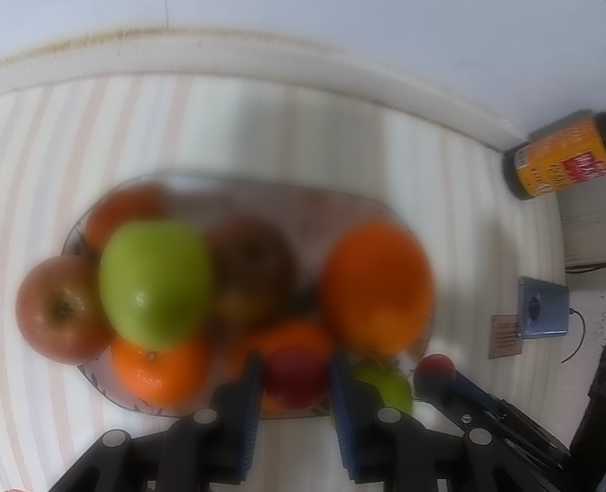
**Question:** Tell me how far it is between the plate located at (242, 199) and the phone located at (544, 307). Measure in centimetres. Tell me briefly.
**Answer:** The distance is about 39.4 cm.

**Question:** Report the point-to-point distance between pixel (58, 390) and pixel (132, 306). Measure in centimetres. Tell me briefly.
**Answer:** Roughly 15.5 cm.

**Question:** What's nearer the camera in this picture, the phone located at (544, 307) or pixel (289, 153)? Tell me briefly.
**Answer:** Pixel (289, 153) sits closer.

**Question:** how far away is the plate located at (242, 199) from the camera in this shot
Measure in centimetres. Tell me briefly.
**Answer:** The camera is 20.4 cm from the plate located at (242, 199).

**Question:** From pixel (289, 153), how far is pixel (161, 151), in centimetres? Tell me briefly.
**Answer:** I'd say 10.4 cm.

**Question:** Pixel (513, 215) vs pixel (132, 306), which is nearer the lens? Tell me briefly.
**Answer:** The nearer one is pixel (132, 306).

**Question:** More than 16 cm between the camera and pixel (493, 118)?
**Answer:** Yep.

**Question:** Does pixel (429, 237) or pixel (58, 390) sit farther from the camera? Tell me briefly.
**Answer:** It would be pixel (429, 237).

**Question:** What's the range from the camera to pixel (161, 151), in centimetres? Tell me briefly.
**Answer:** Approximately 21.4 cm.

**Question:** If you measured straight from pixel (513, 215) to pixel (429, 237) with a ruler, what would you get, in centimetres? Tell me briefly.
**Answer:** They're about 15.8 cm apart.

